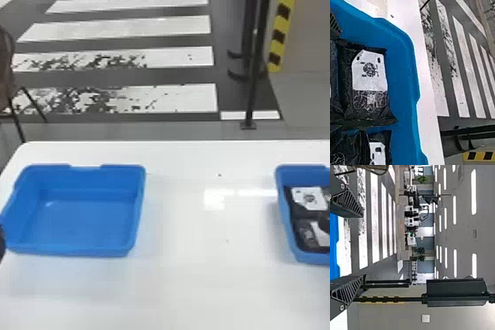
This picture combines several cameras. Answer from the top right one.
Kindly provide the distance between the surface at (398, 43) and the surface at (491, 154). About 212 centimetres.
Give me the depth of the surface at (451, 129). Somewhere near 209 centimetres.
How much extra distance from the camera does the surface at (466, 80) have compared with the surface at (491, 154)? Something like 114 centimetres.
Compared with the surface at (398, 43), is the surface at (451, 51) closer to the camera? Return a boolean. False
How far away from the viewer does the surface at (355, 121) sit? That's 22 centimetres.
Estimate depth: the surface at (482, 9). 675 centimetres, roughly.
